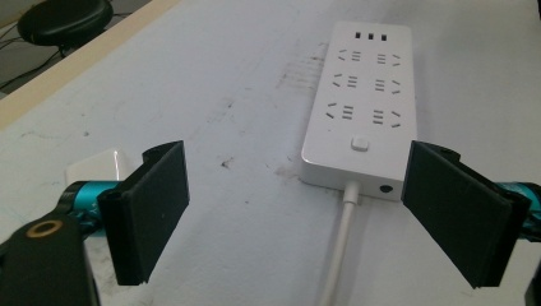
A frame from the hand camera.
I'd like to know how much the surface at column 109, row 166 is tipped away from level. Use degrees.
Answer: about 6 deg
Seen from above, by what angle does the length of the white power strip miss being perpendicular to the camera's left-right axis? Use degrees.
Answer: about 20 deg
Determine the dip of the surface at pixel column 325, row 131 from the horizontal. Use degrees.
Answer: about 1 deg
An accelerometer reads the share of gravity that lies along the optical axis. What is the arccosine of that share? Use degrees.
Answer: about 38 deg
